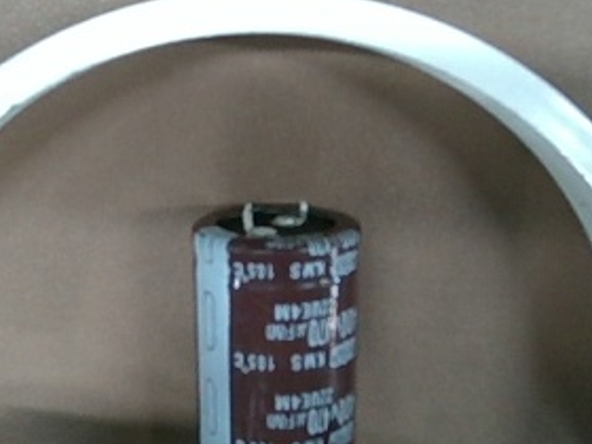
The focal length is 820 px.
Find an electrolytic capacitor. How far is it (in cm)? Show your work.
Location: (280, 349)
Opposite edges: (197, 347), (356, 347)
Size in pixels = 356 - 197 = 159 px
Physical size: about 2.8 cm
Distance from the camera = focal length * physical size / size in pixels = 820 * 2.8 / 159 = 14.4 cm
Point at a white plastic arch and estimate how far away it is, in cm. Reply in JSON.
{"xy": [263, 30], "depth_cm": 13.1}
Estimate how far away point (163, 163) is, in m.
0.16
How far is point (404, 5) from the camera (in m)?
0.15
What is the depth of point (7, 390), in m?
0.17
